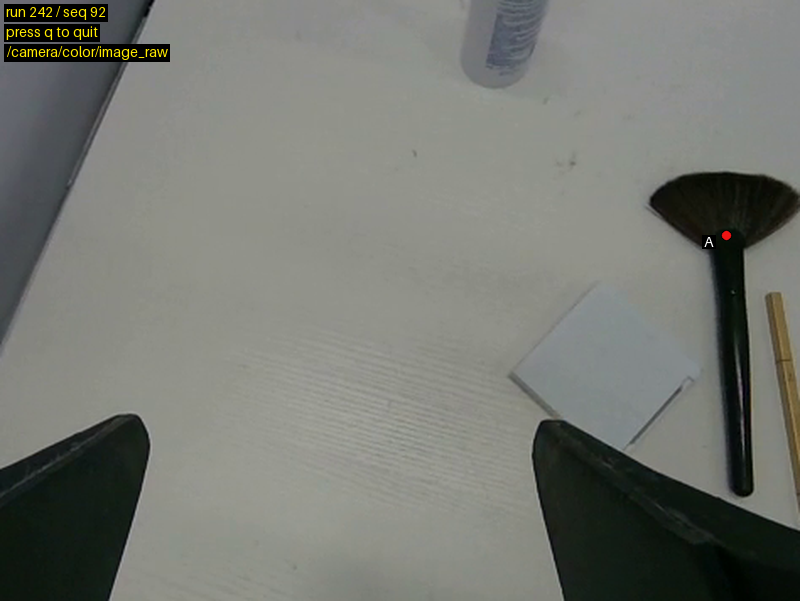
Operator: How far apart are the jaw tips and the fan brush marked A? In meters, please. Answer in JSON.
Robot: {"result_m": 0.319}
